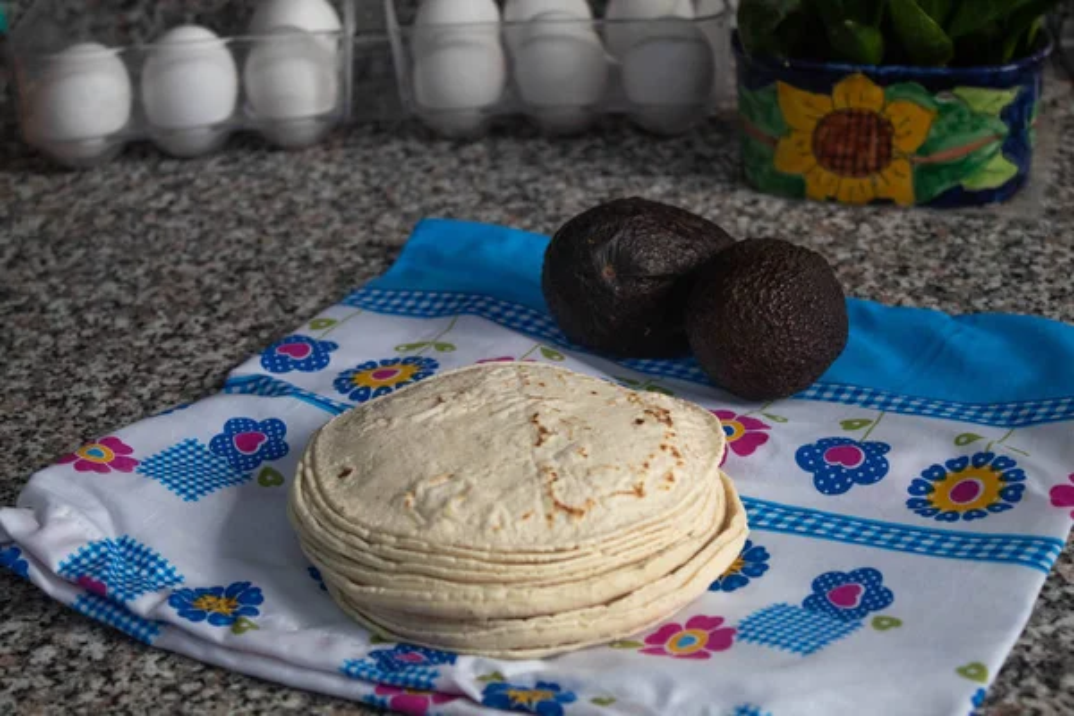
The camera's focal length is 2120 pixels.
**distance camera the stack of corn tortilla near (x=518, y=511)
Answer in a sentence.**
In camera coordinates, the stack of corn tortilla near (x=518, y=511) has a depth of 69.9 centimeters.

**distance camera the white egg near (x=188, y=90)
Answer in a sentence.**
In camera coordinates, the white egg near (x=188, y=90) has a depth of 103.3 centimeters.

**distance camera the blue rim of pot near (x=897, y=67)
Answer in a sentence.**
In camera coordinates, the blue rim of pot near (x=897, y=67) has a depth of 92.7 centimeters.

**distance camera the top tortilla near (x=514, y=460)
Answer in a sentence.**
In camera coordinates, the top tortilla near (x=514, y=460) has a depth of 71.7 centimeters.

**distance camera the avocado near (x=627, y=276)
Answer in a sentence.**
In camera coordinates, the avocado near (x=627, y=276) has a depth of 84.1 centimeters.

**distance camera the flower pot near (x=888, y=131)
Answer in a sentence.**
In camera coordinates, the flower pot near (x=888, y=131) has a depth of 94.6 centimeters.

